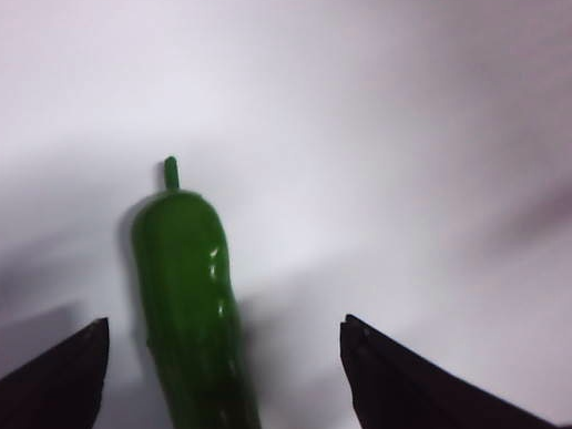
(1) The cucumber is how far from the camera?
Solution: ~16.4 cm
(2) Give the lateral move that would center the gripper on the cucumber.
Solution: left 1.1 cm
